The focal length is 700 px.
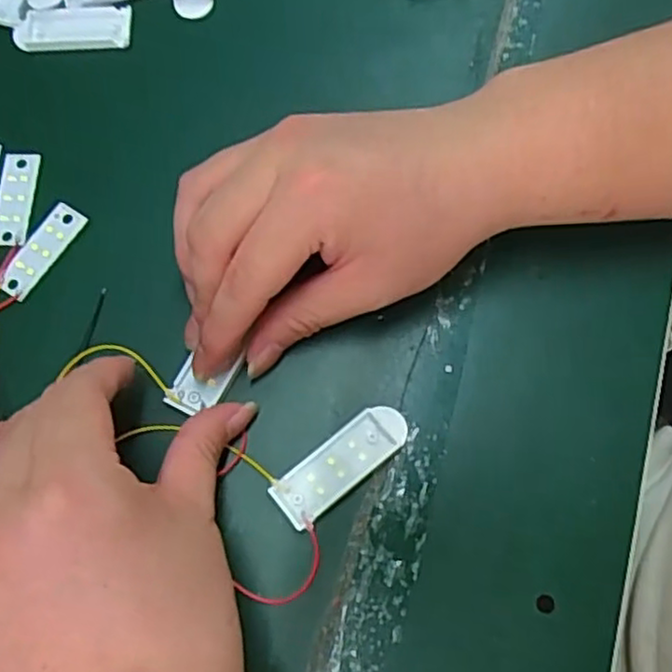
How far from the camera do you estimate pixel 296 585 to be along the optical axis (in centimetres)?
25.7

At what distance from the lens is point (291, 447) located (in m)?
0.275

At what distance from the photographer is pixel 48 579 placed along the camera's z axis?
18.5cm

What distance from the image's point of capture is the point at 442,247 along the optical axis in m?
0.263

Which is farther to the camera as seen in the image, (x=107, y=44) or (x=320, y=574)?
(x=107, y=44)

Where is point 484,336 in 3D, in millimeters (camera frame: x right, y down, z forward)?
(61, 0, 291)

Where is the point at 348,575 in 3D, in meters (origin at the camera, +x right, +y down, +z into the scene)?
(0.004, 0.089, 0.259)

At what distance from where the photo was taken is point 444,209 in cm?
25.1

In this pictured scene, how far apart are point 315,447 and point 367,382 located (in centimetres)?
3.4

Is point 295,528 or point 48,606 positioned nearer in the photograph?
point 48,606

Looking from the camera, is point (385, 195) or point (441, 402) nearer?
point (385, 195)

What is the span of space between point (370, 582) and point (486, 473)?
0.061 meters

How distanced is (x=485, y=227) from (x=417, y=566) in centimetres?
13.0

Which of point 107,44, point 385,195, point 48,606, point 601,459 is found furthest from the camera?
point 107,44

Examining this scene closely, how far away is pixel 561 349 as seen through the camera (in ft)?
0.945

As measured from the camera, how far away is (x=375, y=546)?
10.33 inches

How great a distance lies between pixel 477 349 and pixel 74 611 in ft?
0.585

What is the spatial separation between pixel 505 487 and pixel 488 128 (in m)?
0.136

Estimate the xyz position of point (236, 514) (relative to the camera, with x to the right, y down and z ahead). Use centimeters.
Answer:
(-3.8, 6.8, 26.5)

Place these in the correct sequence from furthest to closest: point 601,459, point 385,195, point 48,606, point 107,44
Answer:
1. point 107,44
2. point 601,459
3. point 385,195
4. point 48,606

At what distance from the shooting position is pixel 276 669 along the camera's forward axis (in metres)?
0.250

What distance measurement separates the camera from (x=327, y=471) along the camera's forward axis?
269 mm

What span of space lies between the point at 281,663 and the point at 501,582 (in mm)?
85
